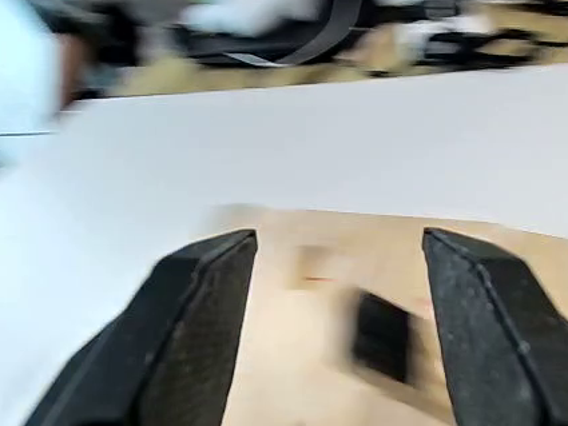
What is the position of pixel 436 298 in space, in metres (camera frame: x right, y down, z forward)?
(0.036, 0.020, 0.091)

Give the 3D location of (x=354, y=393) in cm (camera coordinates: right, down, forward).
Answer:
(3.4, 8.5, 18.9)

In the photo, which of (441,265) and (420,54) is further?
(420,54)

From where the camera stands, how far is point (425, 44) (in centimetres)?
46.4

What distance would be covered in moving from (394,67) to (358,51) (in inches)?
3.35

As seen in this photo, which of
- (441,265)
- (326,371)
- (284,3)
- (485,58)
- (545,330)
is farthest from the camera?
(284,3)

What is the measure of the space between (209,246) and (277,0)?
605 millimetres

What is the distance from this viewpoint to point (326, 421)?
0.185m

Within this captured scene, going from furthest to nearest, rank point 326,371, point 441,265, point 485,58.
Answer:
point 485,58
point 326,371
point 441,265

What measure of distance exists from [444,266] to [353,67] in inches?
19.55

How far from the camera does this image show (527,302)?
0.196 ft

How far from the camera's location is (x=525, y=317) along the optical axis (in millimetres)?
57

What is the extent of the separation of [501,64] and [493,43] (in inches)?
1.32

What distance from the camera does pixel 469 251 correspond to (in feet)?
0.242

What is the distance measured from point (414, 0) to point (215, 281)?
1.885ft

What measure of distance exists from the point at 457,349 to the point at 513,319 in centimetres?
2.1

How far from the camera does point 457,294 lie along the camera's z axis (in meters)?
0.075

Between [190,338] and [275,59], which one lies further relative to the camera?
[275,59]

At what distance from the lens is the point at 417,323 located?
20.0 cm

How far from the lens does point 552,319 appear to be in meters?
0.057

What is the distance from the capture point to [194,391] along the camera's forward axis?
0.068m

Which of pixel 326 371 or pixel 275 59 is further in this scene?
pixel 275 59

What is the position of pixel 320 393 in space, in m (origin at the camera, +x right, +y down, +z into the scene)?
(0.018, 0.087, 0.195)
